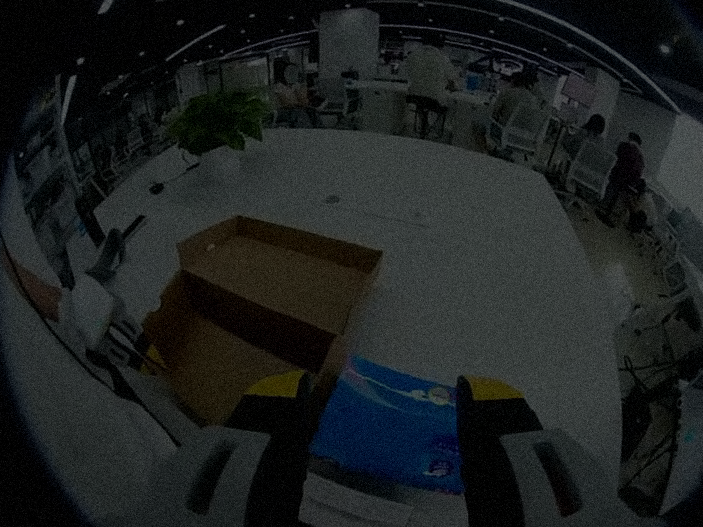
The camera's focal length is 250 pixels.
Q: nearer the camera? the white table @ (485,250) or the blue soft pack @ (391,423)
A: the blue soft pack
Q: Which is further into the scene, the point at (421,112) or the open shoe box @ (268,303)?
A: the point at (421,112)
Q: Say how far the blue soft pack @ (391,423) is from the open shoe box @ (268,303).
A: roughly 214 millimeters
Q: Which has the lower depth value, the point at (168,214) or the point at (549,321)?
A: the point at (549,321)
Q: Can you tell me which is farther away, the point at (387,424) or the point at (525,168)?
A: the point at (525,168)
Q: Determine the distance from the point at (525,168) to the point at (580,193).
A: roughly 2085 millimeters
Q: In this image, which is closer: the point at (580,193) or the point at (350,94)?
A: the point at (580,193)
